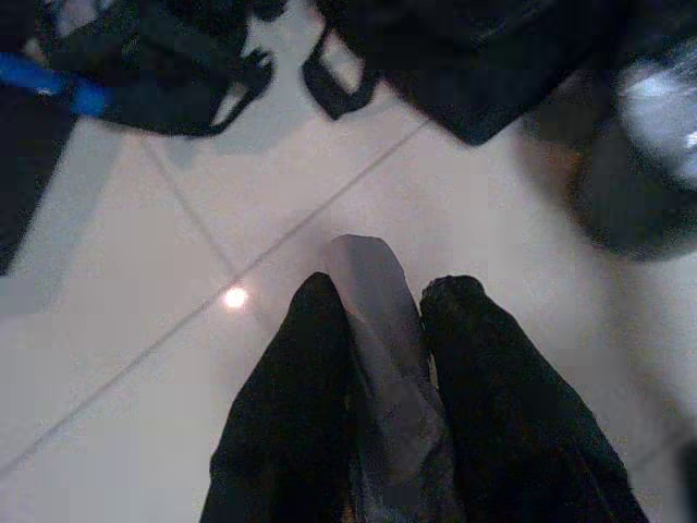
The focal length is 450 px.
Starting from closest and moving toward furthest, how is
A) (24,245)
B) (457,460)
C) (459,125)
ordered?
1. (457,460)
2. (459,125)
3. (24,245)

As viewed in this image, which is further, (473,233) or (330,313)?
(473,233)

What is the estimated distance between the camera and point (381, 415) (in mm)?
74

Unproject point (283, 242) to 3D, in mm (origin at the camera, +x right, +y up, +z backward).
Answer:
(-115, 30, -746)

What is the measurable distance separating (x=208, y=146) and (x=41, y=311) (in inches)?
17.36

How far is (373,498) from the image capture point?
0.240ft

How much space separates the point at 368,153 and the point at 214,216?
0.294m

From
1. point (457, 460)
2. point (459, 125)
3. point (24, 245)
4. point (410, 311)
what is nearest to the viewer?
point (457, 460)

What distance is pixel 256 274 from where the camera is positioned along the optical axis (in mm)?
744

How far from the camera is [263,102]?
32.34 inches

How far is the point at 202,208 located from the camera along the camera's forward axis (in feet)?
2.611

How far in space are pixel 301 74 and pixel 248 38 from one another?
146mm

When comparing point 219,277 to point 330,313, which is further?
point 219,277

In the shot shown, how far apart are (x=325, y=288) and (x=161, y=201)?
82.2 centimetres

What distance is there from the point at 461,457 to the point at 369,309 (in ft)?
0.103

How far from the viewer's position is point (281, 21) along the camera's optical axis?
857 mm

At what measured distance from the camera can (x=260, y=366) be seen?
70mm

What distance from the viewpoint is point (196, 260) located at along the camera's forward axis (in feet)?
2.543

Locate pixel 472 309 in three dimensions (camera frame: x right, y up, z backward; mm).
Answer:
(21, -9, -77)

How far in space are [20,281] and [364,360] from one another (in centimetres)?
101.3

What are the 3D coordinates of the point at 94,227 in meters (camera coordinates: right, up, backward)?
(-0.493, 0.064, -0.845)

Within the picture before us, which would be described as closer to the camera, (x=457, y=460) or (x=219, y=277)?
(x=457, y=460)

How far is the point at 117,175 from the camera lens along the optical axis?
860mm
